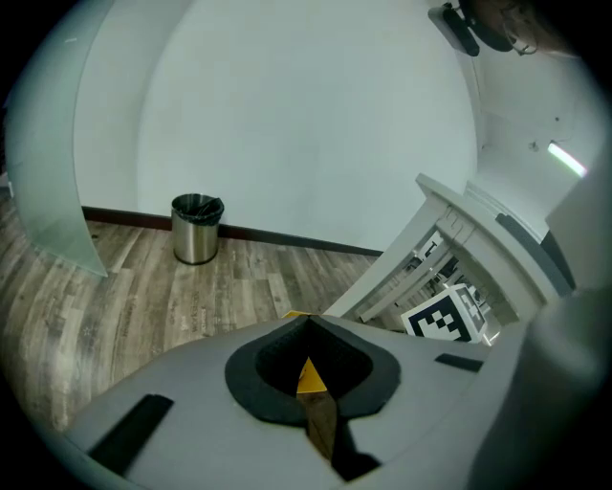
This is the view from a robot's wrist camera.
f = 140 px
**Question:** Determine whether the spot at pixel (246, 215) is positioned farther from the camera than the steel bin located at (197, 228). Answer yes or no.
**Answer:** yes

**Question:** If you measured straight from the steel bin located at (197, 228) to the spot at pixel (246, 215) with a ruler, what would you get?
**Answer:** Best guess: 35.8 cm.

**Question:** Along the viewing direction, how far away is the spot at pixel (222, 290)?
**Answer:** Somewhere near 61.1 cm.

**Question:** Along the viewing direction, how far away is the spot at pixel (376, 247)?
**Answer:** 174.5 cm, roughly.

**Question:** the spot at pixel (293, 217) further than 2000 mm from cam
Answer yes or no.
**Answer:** no

